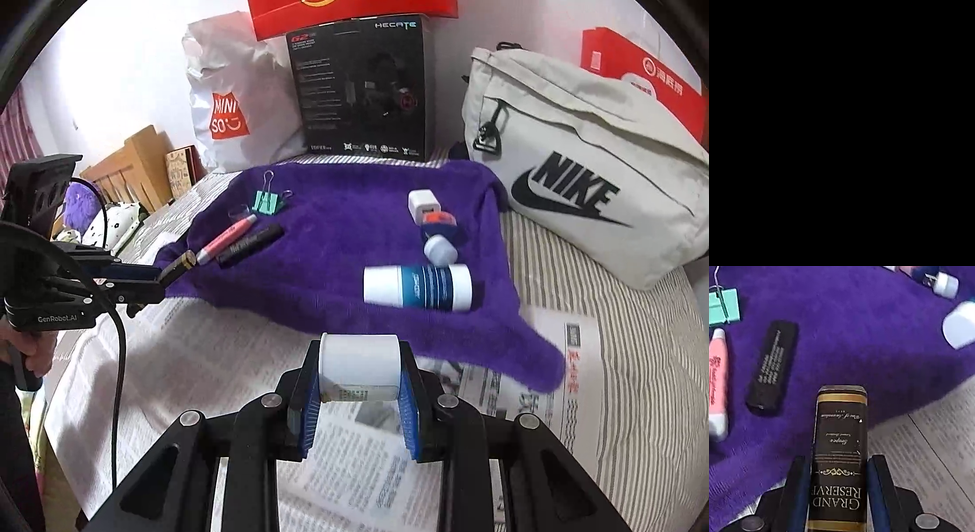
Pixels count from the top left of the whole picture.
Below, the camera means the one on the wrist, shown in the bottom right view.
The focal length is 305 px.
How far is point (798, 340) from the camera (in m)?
0.231
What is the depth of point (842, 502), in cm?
11.1
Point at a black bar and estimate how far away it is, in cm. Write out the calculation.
Position in the image: (773, 373)
Endpoints: (757, 364), (790, 372)
Span in the image = sqrt((790 - 757)^2 + (372 - 364)^2) = 34 px
Real span ≈ 2.3 cm
Distance = focal length * real span / span in the image = 305 * 2.3 / 34 = 20.6 cm
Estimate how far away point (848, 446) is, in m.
0.122
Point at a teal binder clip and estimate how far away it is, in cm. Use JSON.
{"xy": [716, 306], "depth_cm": 22.6}
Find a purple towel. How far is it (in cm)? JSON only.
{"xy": [842, 301], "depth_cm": 26.6}
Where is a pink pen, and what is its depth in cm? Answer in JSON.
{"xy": [716, 386], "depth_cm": 18.5}
